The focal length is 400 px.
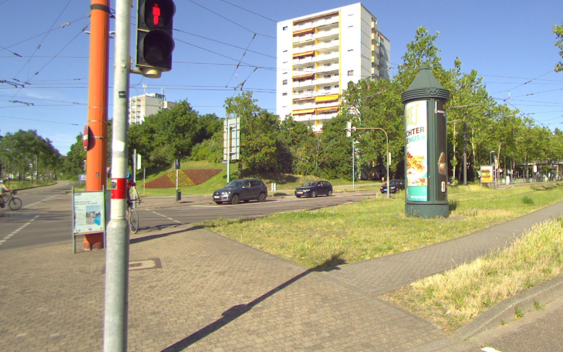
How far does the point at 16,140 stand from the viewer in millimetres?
57198

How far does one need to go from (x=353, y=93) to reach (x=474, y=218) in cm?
6131

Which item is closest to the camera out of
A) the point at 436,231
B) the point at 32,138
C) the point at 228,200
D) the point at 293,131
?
the point at 436,231

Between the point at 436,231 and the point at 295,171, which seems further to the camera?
the point at 295,171

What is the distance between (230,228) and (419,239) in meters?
5.62

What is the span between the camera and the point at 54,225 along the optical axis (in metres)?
14.1

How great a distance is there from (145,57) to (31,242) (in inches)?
364

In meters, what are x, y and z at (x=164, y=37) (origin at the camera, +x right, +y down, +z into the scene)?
(-0.89, -1.02, 3.07)

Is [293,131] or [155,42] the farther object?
[293,131]

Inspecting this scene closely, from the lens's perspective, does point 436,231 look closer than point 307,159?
Yes

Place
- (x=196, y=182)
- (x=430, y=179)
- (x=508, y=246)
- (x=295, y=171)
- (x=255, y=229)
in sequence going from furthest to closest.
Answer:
(x=295, y=171) → (x=196, y=182) → (x=430, y=179) → (x=255, y=229) → (x=508, y=246)

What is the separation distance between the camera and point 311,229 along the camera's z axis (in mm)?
11118

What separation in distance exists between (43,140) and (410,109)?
8123cm

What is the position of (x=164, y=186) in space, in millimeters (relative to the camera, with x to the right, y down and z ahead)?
(-14553, 1208, 50855)

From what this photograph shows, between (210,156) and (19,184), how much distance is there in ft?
107

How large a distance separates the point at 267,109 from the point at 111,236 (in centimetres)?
6326

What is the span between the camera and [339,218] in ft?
42.7

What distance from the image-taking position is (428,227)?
10.5m

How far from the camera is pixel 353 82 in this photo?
74.8 metres

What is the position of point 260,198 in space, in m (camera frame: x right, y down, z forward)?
(-1.42, 1.53, 28.23)

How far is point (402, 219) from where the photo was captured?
40.0ft

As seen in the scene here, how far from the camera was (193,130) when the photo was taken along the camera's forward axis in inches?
2554

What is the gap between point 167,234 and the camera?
10949 mm
